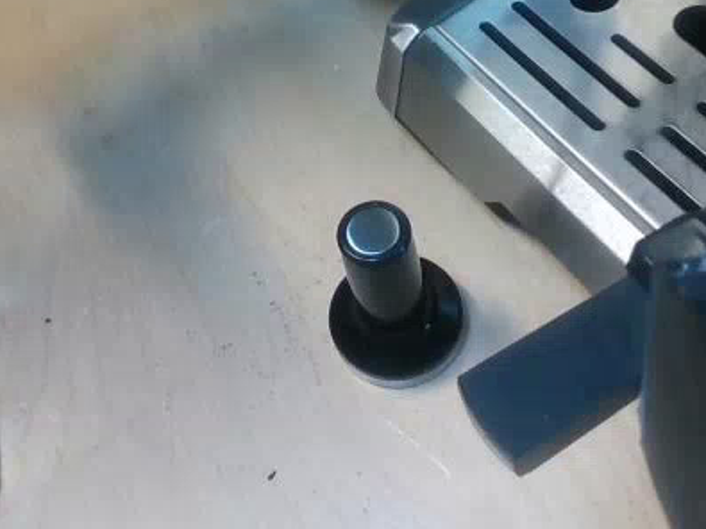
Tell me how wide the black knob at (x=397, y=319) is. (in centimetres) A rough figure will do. 5
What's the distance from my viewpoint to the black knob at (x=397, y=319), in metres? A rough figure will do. 0.39
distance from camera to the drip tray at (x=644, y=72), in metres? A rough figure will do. 0.39
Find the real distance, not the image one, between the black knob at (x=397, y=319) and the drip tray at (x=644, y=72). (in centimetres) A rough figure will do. 12
